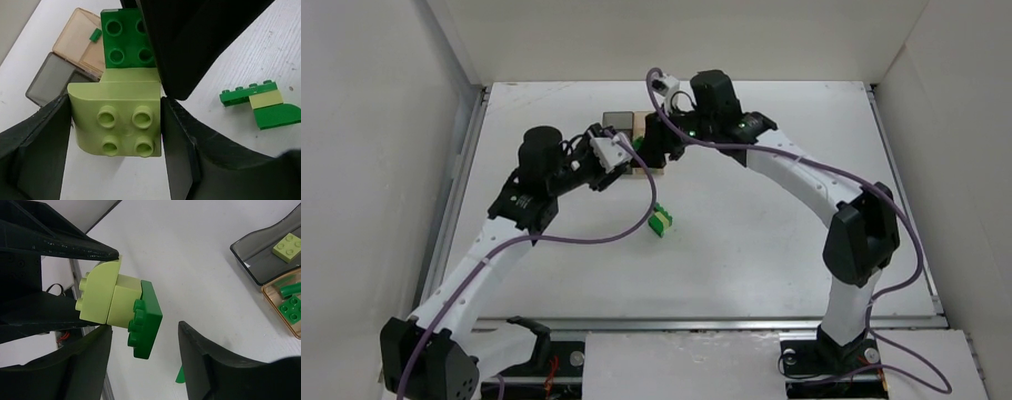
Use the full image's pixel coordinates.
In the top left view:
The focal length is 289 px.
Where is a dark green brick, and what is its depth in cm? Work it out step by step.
Position in the image: (126, 38)
Opposite edges: (125, 9), (129, 68)
Span in pixels = sqrt((129 - 125)^2 + (68 - 9)^2) = 59 px
Actual span: about 3.2 cm
Distance from the camera = focal length * actual span / span in pixels = 289 * 3.2 / 59 = 15.7 cm
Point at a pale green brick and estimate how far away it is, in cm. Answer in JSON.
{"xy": [117, 122], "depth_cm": 13.1}
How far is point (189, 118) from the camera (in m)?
0.110
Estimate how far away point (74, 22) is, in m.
0.455
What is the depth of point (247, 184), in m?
0.047
